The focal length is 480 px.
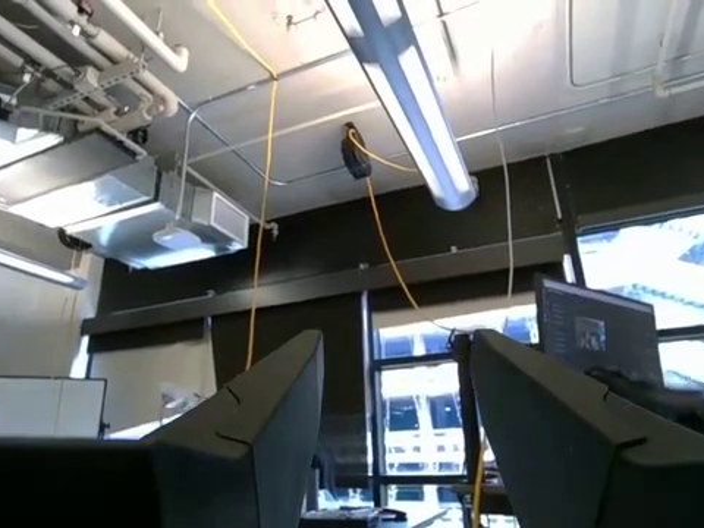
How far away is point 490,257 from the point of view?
3.493 metres

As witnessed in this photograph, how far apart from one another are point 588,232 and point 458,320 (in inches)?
43.82

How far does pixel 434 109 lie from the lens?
2.100 m

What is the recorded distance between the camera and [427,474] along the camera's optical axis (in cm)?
328.1

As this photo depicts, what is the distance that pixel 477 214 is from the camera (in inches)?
143.36

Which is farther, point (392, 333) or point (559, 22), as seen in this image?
point (392, 333)

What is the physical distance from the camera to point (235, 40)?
2626 mm

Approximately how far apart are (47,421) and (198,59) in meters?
2.997

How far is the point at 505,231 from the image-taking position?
11.580 ft

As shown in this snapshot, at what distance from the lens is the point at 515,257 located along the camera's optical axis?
3.434m

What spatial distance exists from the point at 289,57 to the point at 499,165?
182.2cm

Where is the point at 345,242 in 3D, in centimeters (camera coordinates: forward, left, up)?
(391.6, 5.6, 17.4)

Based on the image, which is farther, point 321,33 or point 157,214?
point 157,214

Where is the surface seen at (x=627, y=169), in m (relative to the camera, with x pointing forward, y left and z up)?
(3.350, -1.931, 0.665)

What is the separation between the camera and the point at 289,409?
2.86 inches

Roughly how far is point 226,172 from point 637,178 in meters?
2.998

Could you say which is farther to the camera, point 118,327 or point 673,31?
point 118,327

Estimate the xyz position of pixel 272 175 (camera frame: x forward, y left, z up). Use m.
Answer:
(3.768, 0.637, 0.705)

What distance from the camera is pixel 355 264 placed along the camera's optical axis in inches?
150.30

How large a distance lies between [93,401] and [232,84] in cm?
288.6

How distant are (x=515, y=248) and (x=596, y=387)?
356.9cm
